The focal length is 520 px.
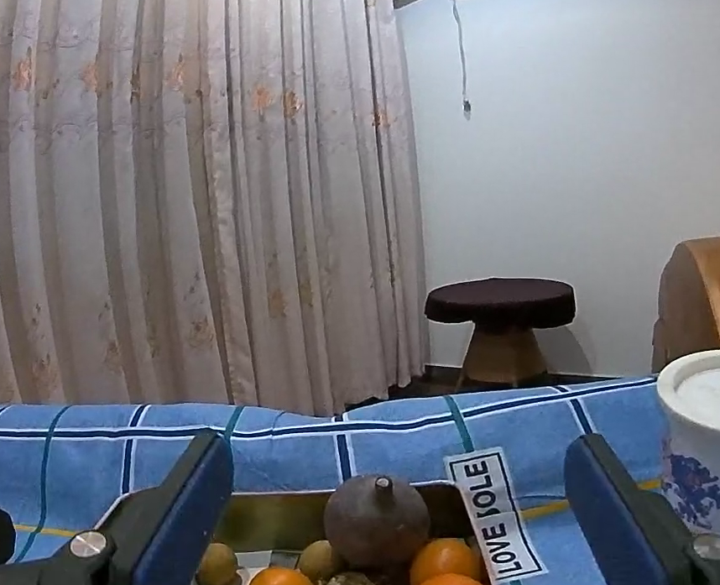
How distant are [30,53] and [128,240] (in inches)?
22.02

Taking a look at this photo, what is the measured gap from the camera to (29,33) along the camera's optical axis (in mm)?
938

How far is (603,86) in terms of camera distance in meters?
2.026

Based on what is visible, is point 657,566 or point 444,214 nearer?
point 657,566

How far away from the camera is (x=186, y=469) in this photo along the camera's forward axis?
3.93 inches

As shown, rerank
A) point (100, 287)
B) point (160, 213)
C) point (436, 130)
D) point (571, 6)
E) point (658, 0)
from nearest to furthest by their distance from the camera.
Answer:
point (100, 287) → point (160, 213) → point (658, 0) → point (571, 6) → point (436, 130)

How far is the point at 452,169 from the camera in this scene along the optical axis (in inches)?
97.17

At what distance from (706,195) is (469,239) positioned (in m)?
1.172

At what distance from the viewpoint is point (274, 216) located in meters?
1.711

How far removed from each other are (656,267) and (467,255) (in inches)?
36.48

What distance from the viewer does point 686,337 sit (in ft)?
4.010

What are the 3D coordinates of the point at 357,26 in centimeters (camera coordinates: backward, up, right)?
(-207.8, 118.1, -2.8)

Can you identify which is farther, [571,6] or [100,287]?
[571,6]

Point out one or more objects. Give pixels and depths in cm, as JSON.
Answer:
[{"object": "dark round fruit", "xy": [376, 519], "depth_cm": 22.3}, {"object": "dark stool", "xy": [498, 328], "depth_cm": 195.0}]

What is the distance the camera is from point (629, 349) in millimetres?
2192

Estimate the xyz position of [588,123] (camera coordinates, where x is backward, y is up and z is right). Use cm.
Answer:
(-210.2, 77.9, 103.4)

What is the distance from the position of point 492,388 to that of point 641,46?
1680mm

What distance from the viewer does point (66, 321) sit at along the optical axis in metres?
1.135
